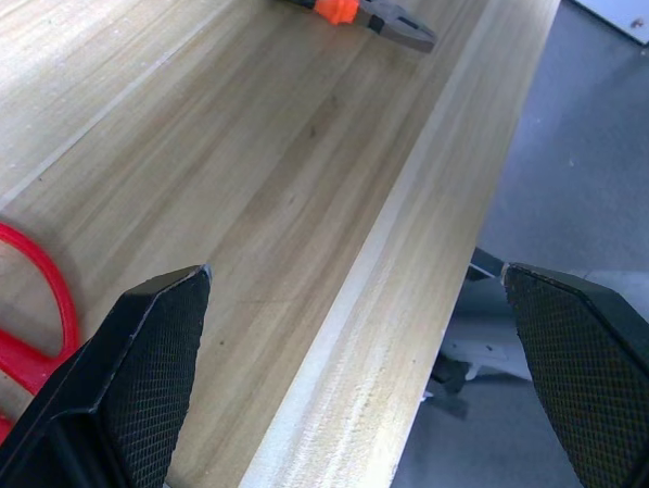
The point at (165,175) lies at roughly 0.20 m from the camera.
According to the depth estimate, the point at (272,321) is 0.19 m from the camera.
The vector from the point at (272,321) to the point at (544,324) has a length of 0.12 m.
